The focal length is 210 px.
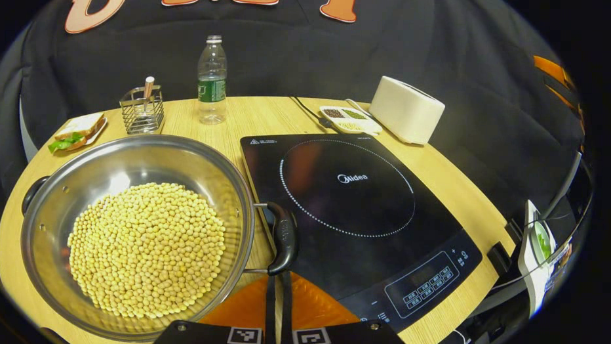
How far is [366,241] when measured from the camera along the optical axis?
200mm

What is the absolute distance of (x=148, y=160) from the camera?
0.742ft

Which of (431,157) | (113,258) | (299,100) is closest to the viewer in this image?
(113,258)

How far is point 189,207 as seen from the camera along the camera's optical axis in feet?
0.707

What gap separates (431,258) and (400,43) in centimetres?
85.5

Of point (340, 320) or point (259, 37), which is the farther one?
point (259, 37)

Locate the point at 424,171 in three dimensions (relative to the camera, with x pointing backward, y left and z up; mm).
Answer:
(-448, -288, 4)

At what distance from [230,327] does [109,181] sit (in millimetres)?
280

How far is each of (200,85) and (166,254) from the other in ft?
1.228

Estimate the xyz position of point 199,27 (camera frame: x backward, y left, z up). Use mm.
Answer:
(-433, 299, 512)

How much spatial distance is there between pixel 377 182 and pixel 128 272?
0.331m

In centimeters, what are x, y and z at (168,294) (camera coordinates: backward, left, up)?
(-12.9, 12.0, -12.7)

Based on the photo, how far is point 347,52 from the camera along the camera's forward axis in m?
0.654

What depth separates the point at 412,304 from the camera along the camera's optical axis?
14.6cm

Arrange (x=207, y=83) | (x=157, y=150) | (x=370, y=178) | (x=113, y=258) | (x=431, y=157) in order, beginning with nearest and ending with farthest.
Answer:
1. (x=113, y=258)
2. (x=157, y=150)
3. (x=370, y=178)
4. (x=207, y=83)
5. (x=431, y=157)

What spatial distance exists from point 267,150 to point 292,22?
1.896ft

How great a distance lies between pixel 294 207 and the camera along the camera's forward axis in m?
0.219

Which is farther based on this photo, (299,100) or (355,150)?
(299,100)

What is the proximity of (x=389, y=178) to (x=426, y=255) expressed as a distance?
0.464 ft

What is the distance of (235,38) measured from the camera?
0.513 m

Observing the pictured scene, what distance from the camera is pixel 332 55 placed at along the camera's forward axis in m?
0.657

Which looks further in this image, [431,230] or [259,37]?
[259,37]

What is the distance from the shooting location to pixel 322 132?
0.494 m
